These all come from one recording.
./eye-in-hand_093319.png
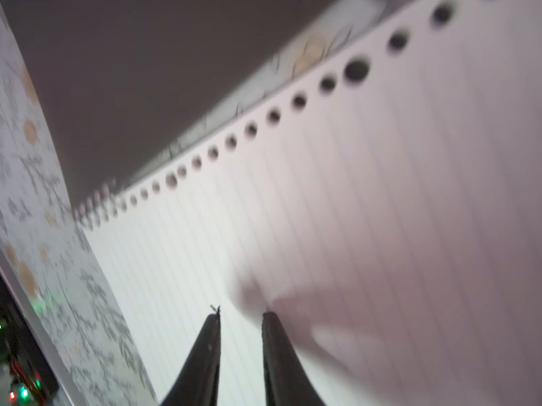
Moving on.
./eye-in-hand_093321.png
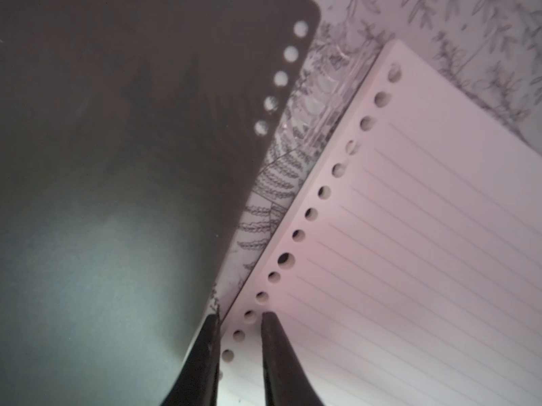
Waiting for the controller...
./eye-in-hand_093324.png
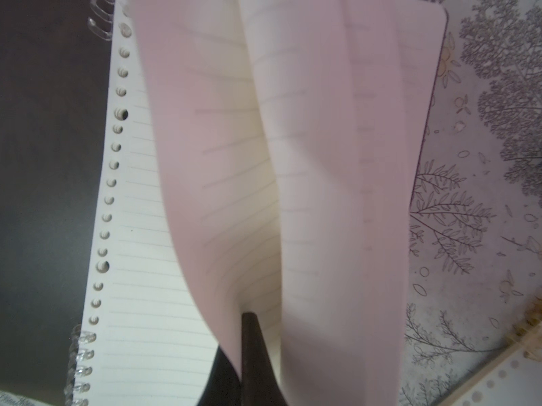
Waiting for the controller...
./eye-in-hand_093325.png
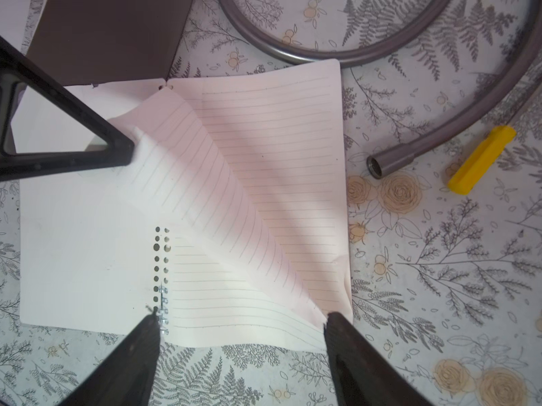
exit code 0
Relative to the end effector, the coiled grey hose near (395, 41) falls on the right.
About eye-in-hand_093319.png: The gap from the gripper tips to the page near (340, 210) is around 61 millimeters.
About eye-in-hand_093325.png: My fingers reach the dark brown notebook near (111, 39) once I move 155 millimeters to the left, 128 millimeters up and 252 millimeters forward.
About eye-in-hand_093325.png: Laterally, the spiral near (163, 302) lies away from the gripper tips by 85 millimeters to the left.
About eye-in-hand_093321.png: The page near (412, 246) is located 79 millimeters from the end effector's fingertips.
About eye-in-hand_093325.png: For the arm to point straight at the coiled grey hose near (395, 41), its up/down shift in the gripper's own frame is 118 millimeters up.
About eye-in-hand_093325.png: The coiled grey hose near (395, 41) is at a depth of 209 millimeters.
